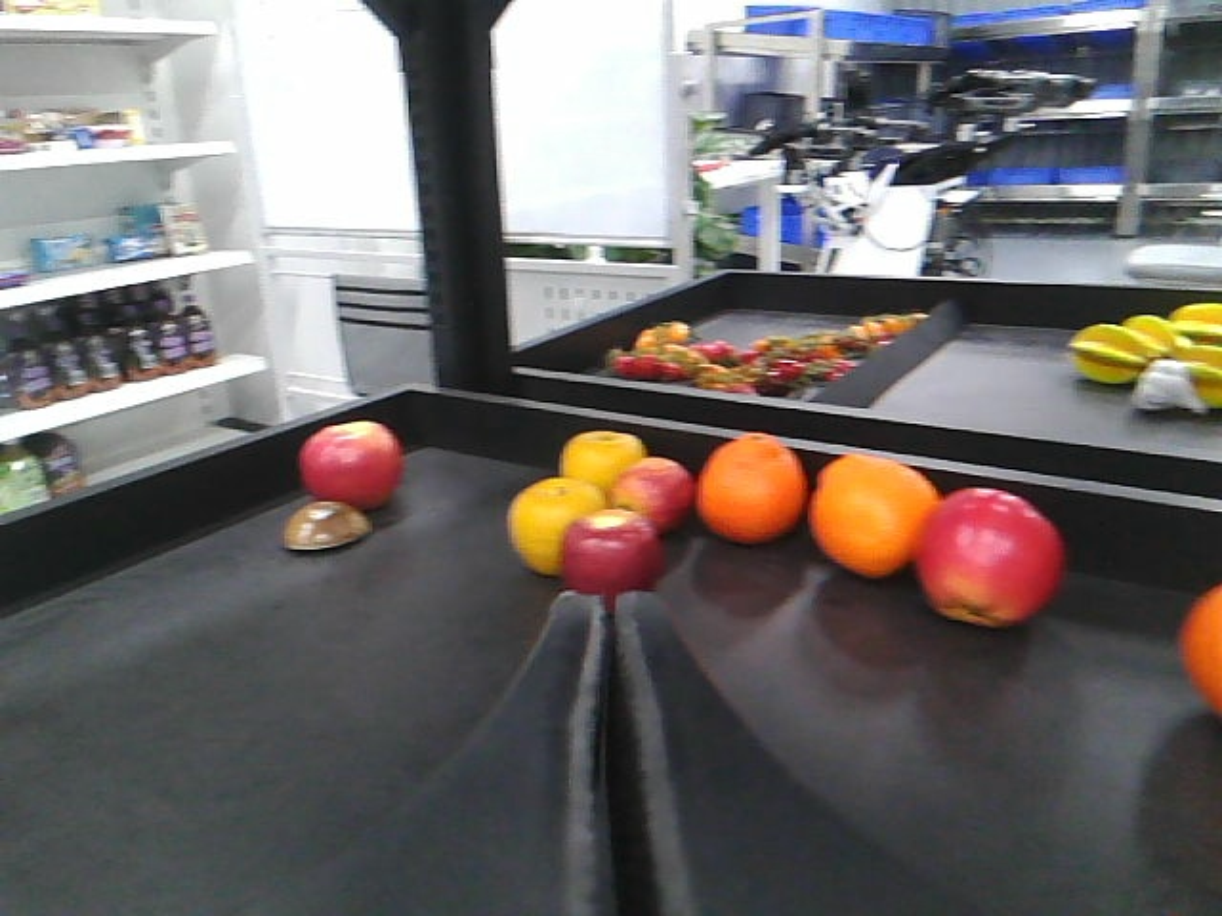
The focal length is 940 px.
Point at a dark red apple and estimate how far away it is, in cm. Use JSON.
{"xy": [990, 554], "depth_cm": 63.4}
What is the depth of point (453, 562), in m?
0.816
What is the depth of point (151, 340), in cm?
250.4
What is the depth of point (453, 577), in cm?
78.8
